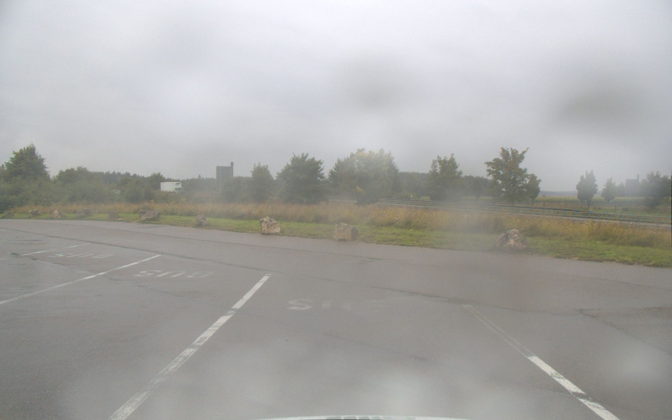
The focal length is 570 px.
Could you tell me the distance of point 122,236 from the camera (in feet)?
76.6

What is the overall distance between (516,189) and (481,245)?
5293 cm

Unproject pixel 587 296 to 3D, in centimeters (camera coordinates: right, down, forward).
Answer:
(405, 142, 931)

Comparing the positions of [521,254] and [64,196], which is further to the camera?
[64,196]

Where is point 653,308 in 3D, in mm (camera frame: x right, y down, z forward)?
(4535, 1413, 8203)

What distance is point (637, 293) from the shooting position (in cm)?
964

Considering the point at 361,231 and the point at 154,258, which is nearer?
the point at 154,258

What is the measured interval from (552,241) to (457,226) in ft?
13.3

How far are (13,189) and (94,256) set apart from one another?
69.8m

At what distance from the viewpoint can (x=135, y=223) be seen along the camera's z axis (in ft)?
105

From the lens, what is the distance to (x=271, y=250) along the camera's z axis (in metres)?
17.3

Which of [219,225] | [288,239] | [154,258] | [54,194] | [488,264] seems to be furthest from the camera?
[54,194]

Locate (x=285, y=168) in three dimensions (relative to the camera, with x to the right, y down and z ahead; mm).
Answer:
(-7668, -4869, 76794)

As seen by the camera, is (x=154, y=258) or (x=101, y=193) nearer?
(x=154, y=258)

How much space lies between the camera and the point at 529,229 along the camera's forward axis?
1849 cm

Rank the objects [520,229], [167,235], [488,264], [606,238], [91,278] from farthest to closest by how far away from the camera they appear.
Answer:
[167,235] → [520,229] → [606,238] → [488,264] → [91,278]

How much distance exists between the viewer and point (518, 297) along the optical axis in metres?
9.40

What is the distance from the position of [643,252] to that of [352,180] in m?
43.5

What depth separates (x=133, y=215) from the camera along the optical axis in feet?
123

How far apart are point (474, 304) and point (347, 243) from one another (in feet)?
35.0

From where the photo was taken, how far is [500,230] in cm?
1911

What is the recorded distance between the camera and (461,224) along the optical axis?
20.7 m

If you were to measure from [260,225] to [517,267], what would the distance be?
15121 mm
